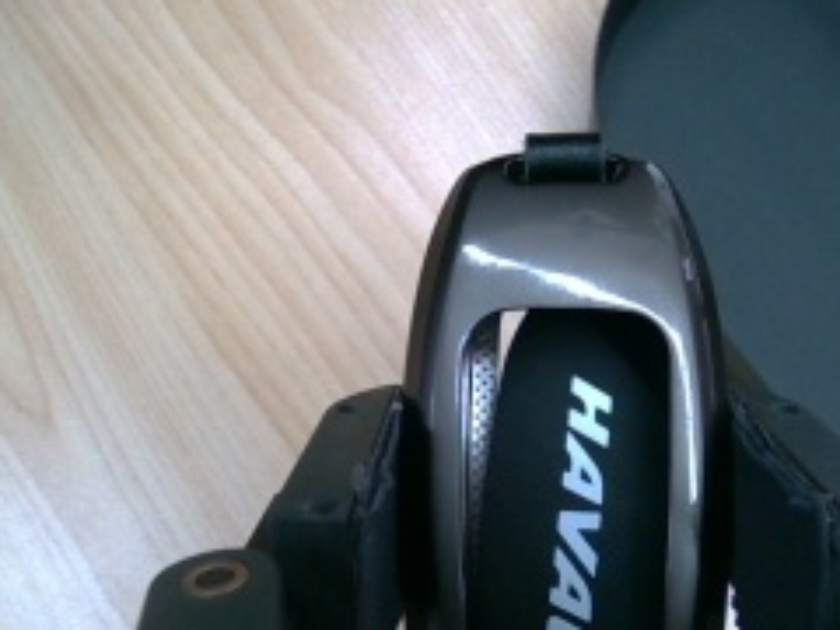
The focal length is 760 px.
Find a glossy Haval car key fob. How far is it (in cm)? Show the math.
Position in the image: (565, 568)
Opposite edges: (407, 477), (719, 477)
Apparent size = 719 - 407 = 312 px
Actual size: about 3.5 cm
Depth = focal length * actual size / apparent size = 760 * 3.5 / 312 = 8.5 cm
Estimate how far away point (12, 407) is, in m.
0.227
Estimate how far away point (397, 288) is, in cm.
22.5
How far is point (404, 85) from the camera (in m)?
0.235
